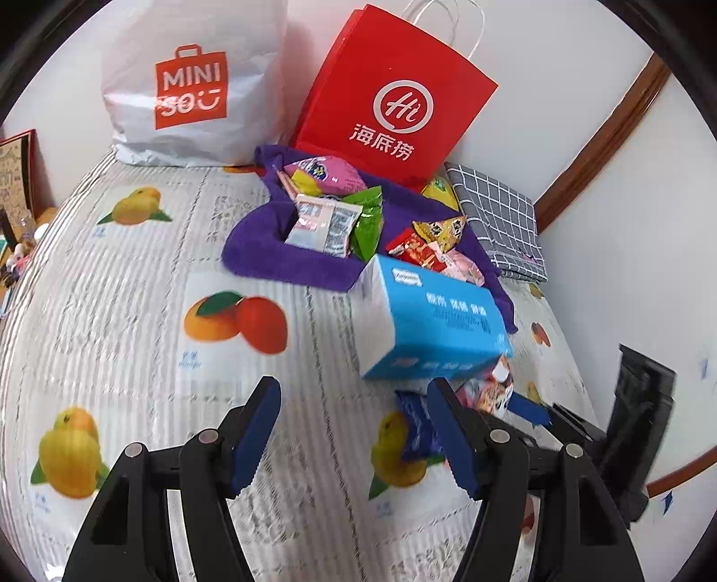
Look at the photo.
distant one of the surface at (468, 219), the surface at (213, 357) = surface at (468, 219)
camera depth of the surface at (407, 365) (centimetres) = 21.3
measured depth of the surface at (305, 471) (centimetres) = 15.8
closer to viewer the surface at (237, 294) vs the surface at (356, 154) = surface at (237, 294)
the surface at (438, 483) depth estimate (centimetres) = 18.7
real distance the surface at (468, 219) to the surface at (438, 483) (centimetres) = 41.7
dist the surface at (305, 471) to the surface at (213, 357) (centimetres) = 10.0
